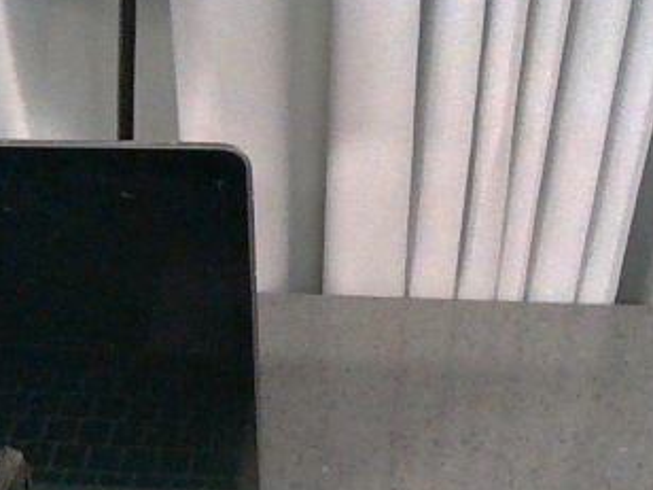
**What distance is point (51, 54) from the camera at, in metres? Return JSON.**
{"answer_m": 0.551}

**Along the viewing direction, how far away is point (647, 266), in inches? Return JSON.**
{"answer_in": 25.2}

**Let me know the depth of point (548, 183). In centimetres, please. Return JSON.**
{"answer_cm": 57.9}

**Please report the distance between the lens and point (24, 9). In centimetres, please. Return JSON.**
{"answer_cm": 53.1}

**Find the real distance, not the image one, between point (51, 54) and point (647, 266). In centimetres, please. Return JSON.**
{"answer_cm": 45.1}

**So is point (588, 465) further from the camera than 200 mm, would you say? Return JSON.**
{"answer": true}

